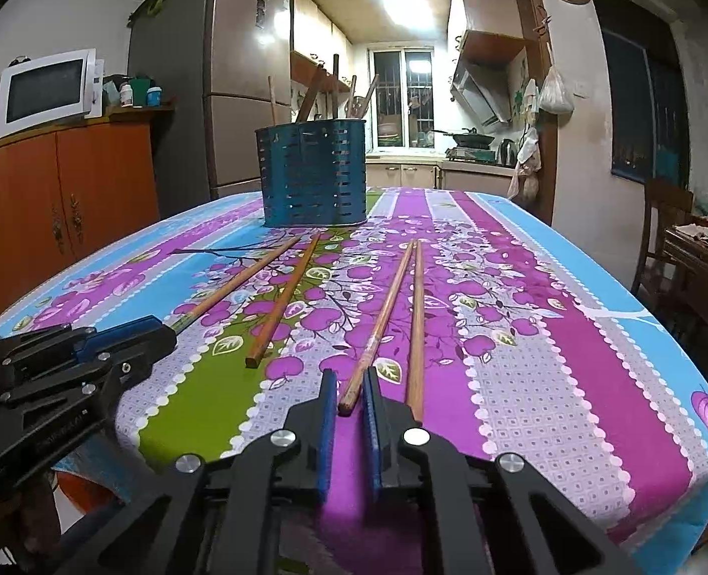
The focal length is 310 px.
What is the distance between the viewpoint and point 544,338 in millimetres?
157

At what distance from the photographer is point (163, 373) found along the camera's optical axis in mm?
138

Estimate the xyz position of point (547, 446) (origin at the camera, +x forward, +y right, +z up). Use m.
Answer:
(0.091, 0.077, -0.061)

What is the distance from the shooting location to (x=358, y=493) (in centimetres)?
8.4

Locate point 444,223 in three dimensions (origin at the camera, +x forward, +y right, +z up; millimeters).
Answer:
(401, 124, 88)

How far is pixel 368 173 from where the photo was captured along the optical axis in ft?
10.331

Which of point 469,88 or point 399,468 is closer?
point 399,468

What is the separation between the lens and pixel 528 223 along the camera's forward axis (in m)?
0.437

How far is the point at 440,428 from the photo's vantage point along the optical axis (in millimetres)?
108

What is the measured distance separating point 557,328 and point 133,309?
317 mm

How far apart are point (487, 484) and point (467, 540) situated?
0.024 meters

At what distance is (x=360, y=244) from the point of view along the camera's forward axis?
324mm

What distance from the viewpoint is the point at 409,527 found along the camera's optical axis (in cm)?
7.3

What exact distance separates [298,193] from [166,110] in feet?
3.177

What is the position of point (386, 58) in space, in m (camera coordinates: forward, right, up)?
(2.962, 0.404, 2.810)

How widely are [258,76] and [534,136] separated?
134.2 centimetres

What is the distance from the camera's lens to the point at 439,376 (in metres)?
0.136

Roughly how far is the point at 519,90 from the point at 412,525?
2315 mm

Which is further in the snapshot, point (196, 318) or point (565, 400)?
point (196, 318)

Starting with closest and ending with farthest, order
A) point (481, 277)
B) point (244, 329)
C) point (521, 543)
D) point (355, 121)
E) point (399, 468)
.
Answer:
point (521, 543) < point (399, 468) < point (244, 329) < point (481, 277) < point (355, 121)

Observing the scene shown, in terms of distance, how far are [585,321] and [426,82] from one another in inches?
152.58

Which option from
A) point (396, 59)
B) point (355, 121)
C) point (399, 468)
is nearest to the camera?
point (399, 468)

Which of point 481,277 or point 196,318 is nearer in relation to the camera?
point 196,318
